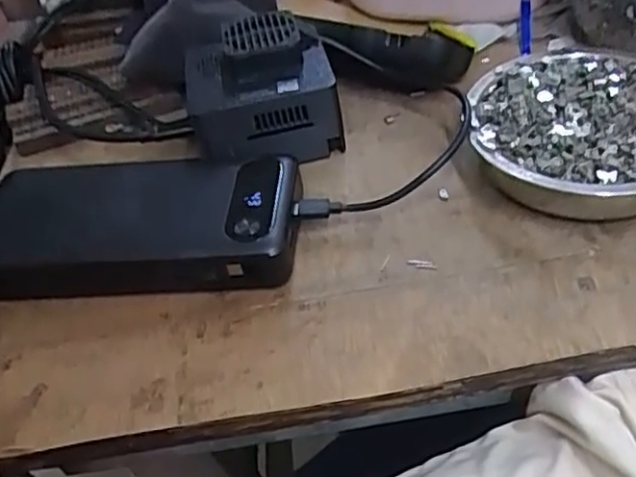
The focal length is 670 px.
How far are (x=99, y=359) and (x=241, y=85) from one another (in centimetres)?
15.3

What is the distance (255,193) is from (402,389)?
4.56 inches

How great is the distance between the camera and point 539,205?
30.8 centimetres

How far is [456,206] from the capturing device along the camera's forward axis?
33.2 centimetres

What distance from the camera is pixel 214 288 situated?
0.314 m

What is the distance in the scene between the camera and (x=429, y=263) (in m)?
0.308

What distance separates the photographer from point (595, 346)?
0.865 ft

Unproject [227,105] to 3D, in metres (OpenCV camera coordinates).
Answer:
(-0.045, -0.066, 0.340)

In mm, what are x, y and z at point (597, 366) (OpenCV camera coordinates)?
(116, 53, 270)

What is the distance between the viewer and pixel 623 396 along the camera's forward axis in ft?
0.865

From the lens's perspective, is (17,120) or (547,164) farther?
(17,120)

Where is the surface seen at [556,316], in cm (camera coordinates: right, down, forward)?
(10.1, 3.3, 27.7)

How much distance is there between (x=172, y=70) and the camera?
0.410m

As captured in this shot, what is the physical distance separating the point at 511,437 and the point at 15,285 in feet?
0.782

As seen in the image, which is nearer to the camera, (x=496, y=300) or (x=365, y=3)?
(x=496, y=300)

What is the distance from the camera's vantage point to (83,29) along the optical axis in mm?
489

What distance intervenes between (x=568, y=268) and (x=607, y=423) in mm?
72

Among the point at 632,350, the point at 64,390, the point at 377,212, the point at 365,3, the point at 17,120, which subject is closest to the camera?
the point at 632,350

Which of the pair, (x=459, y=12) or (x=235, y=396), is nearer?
(x=235, y=396)

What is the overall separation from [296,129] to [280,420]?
0.157 meters

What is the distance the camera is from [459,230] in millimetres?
321

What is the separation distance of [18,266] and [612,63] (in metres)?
0.314

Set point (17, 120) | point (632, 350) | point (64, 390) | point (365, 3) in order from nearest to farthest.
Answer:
point (632, 350), point (64, 390), point (17, 120), point (365, 3)
